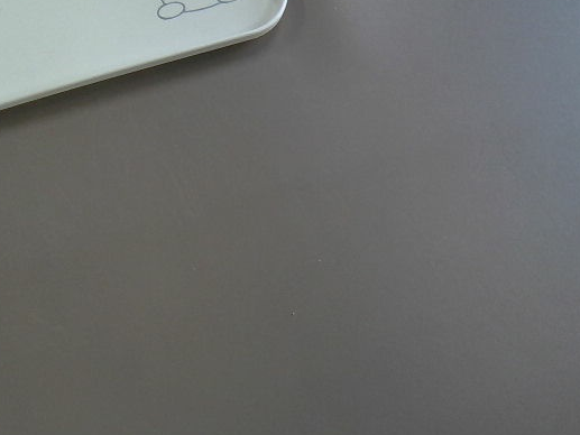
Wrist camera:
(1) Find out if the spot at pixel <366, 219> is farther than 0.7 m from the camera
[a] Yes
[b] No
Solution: b
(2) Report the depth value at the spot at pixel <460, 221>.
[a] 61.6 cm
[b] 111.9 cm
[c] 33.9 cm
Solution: c
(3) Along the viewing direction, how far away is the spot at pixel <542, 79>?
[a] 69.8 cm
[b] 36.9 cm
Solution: b
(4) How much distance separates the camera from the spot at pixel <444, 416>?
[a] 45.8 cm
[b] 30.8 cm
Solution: b
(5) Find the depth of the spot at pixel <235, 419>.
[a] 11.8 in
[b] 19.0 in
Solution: a
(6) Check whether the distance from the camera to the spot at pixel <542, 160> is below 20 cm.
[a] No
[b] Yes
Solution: a
